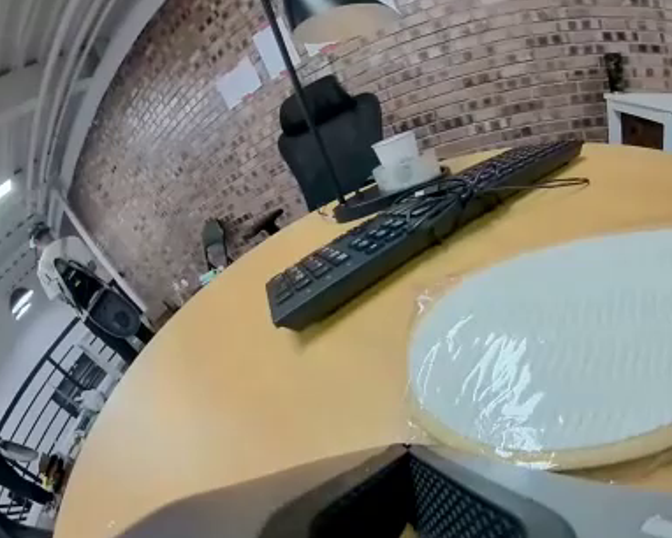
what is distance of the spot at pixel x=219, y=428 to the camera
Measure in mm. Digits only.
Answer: 186
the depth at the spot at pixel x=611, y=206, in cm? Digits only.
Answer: 16.7
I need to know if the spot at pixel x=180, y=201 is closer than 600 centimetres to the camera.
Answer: Yes.
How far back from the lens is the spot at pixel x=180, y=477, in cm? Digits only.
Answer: 16.2
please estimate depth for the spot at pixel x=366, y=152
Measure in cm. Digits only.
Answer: 117.0
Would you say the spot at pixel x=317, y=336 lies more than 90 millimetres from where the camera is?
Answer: Yes.
